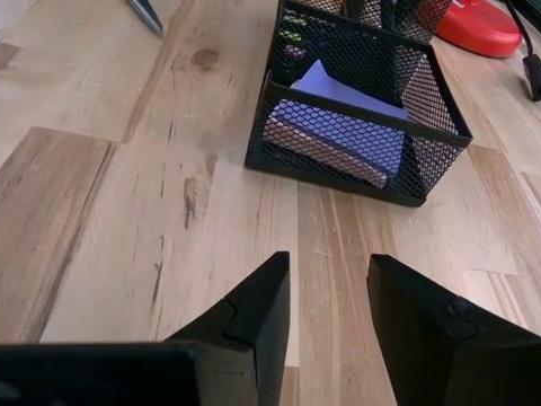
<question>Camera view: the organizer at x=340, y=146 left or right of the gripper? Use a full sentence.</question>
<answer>To bring the tool in line with the organizer at x=340, y=146, nudge it right.</answer>
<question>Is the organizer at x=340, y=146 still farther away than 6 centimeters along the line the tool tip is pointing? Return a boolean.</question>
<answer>true</answer>
